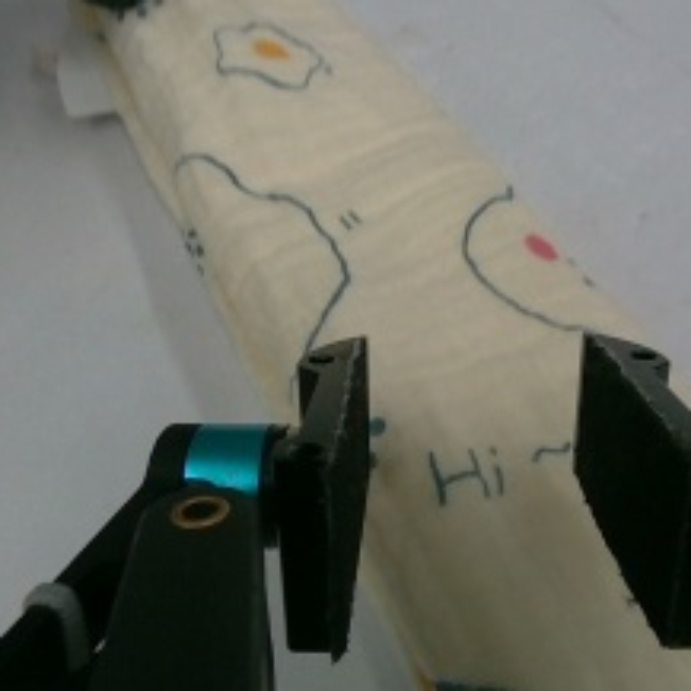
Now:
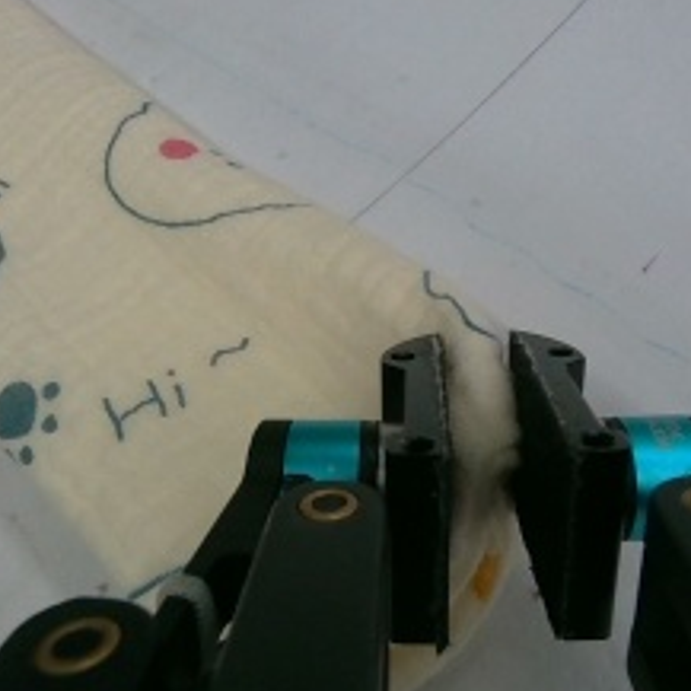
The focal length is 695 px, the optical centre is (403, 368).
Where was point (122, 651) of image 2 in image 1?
on the gripper
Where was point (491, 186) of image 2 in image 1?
out of view
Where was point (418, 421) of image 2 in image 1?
on the gripper
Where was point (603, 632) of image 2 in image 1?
on the gripper
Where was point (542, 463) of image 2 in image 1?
on the gripper
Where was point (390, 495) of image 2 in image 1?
on the gripper
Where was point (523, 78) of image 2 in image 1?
out of view
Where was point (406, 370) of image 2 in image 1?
on the gripper
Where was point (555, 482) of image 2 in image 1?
on the gripper
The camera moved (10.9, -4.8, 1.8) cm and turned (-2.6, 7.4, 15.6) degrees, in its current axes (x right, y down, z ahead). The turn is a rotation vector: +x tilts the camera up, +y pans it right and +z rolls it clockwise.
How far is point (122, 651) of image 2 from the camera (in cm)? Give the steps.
In image 1: it moves with the camera, so can't triangulate
Estimated depth ≈ 5.3 cm
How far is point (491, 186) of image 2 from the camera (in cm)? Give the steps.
In image 1: out of view, so can't triangulate
Estimated depth ≈ 14.8 cm
